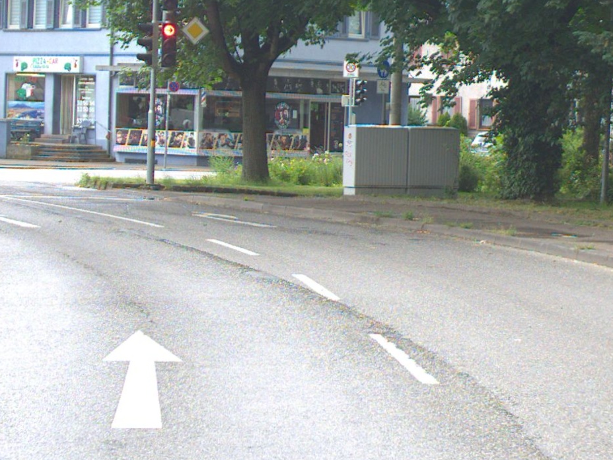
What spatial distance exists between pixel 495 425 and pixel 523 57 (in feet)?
80.0

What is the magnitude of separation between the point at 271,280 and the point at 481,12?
1115 centimetres

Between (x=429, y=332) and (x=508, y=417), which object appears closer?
(x=508, y=417)

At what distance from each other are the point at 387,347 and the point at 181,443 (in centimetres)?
467

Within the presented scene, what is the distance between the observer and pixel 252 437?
1096 centimetres

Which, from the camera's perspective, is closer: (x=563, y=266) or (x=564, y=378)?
(x=564, y=378)

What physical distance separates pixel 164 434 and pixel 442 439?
1329 mm

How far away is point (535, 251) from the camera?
25.6 m

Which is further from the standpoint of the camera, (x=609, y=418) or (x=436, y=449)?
(x=609, y=418)

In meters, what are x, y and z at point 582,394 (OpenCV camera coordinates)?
(1.54, 0.91, 12.61)

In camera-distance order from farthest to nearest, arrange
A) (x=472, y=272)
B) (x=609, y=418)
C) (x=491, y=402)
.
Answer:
(x=472, y=272) → (x=491, y=402) → (x=609, y=418)

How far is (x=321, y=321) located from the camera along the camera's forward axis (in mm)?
17050

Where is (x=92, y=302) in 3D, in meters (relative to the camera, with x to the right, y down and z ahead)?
(-1.72, 0.57, 18.13)

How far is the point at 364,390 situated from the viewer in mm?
12885

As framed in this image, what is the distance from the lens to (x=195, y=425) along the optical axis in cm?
1109

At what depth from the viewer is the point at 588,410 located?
1188 centimetres

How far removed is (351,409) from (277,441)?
126cm

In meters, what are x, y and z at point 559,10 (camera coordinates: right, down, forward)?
(3.36, -2.90, 30.00)

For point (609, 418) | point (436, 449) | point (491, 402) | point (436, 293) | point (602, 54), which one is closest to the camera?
point (436, 449)

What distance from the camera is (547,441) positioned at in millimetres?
10837

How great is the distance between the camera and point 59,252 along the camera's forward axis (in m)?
24.3

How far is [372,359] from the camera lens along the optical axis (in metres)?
14.3

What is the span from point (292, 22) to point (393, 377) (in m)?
36.2
